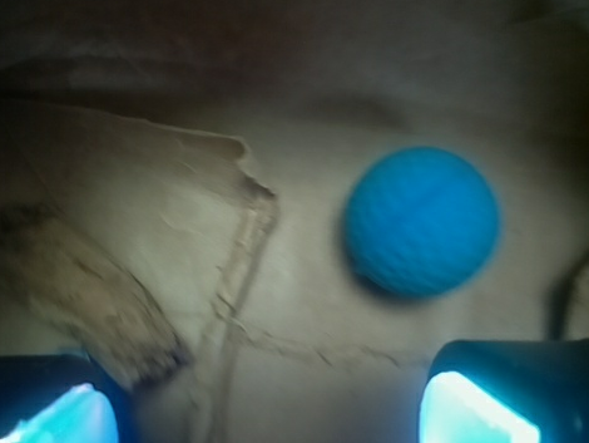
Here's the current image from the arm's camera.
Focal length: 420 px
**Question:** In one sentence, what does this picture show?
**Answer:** A dimly lit close-up shows a round, textured blue ball on a pale, creased surface beside a rough brown piece of material, with two dark gripper fingers with glowing cyan tips at the bottom.

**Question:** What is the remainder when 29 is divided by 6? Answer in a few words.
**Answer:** The remainder is 5

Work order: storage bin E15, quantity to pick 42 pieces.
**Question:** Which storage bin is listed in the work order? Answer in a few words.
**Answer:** Bin E15

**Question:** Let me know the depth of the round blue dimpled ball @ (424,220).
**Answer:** 103 millimetres.

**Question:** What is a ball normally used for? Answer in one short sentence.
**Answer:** It is normally used for playing games and sports.

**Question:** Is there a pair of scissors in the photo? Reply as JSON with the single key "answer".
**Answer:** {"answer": "no"}

